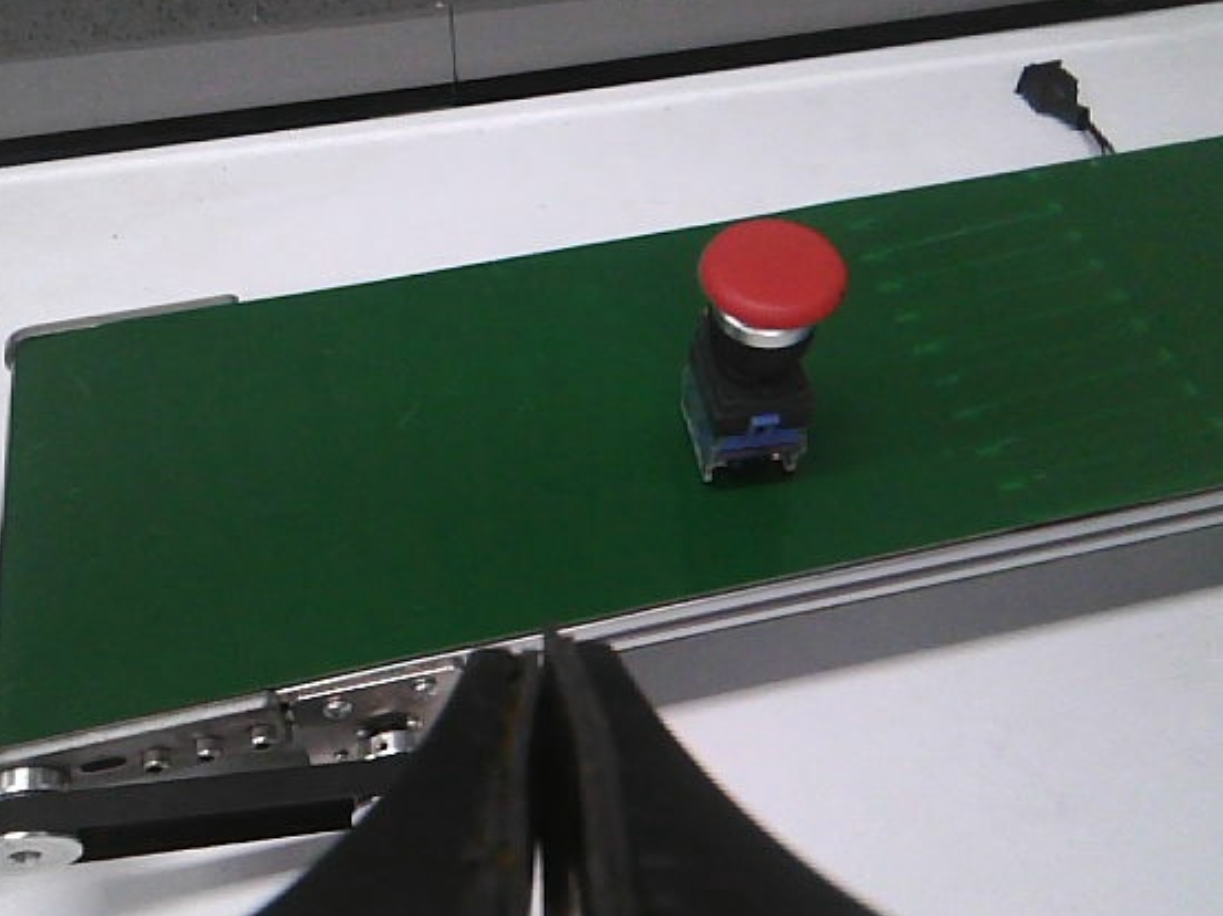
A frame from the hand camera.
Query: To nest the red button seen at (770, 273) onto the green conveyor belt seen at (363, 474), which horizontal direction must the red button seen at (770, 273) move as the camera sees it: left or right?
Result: left
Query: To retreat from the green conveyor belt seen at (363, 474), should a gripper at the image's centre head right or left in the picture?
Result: right
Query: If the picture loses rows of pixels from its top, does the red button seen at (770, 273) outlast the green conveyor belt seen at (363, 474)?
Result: no
